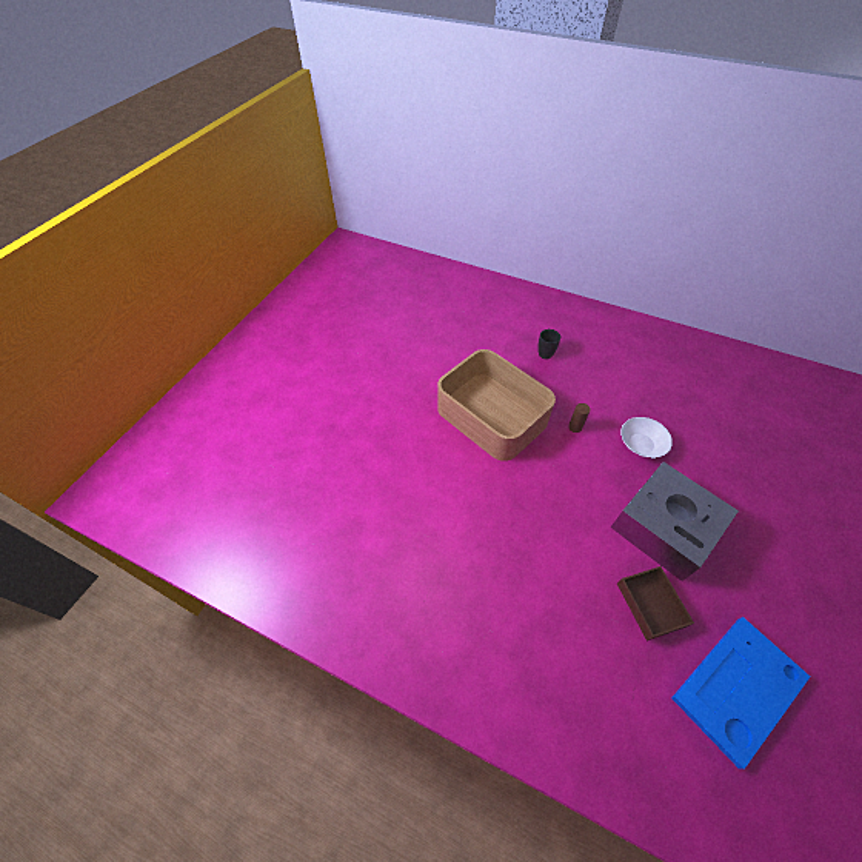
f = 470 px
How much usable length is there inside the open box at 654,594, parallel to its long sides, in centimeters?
about 9.5 cm

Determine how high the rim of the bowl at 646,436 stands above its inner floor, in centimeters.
about 2.6 cm

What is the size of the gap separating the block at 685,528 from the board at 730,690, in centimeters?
about 9.8 cm

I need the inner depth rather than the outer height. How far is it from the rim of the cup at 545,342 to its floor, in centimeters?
about 5.9 cm

